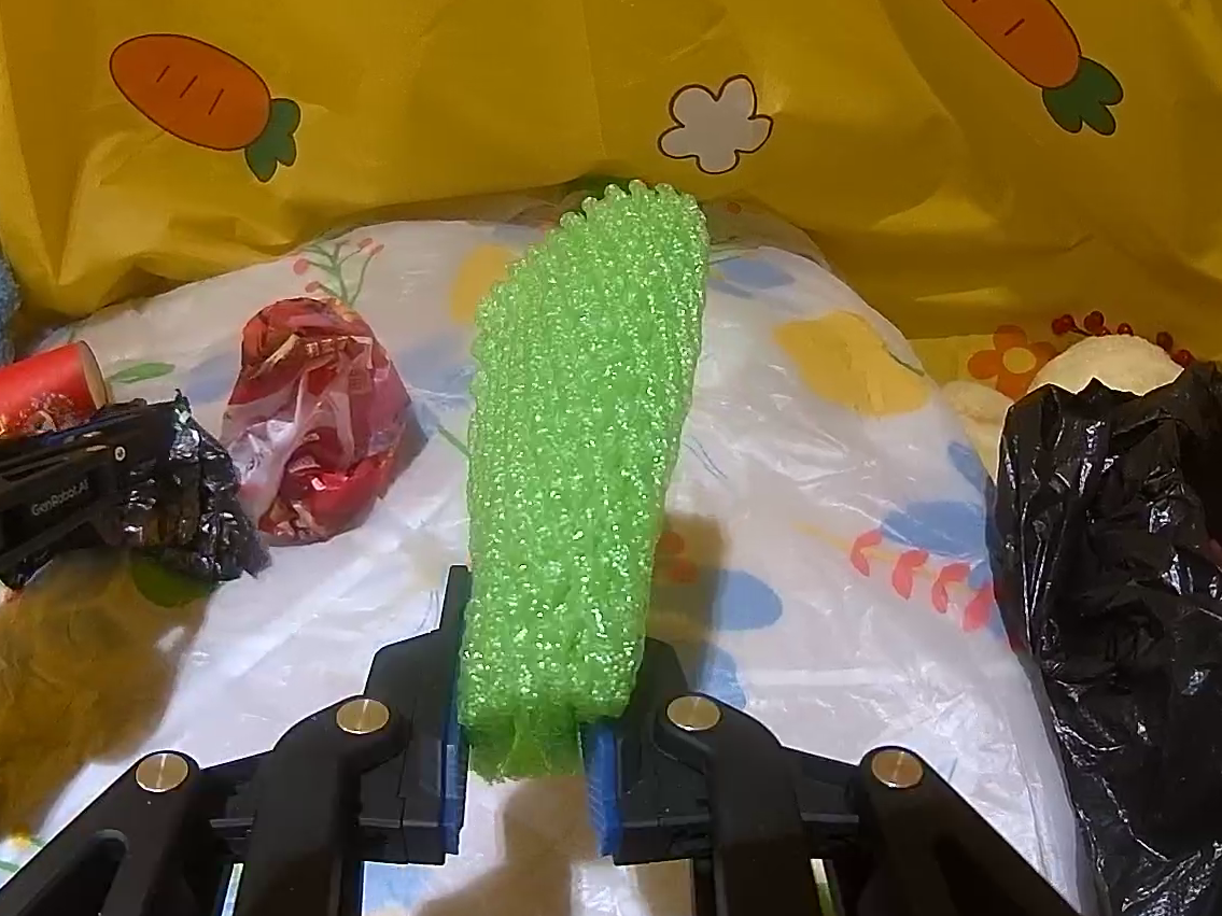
### How wide is the scrunched red-and-white wrapper where the fingers would close on it?
Something like 7.2 centimetres.

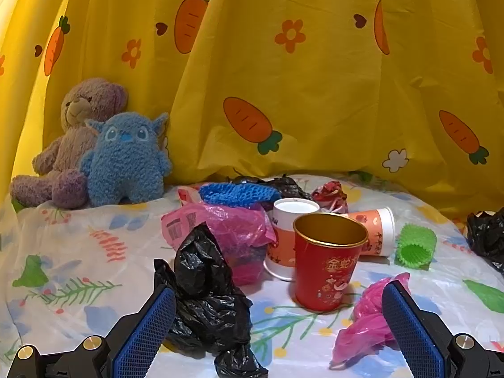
### How wide is the red paper cup at pixel (x=323, y=252) where the fingers would close on it?
Something like 5.7 centimetres.

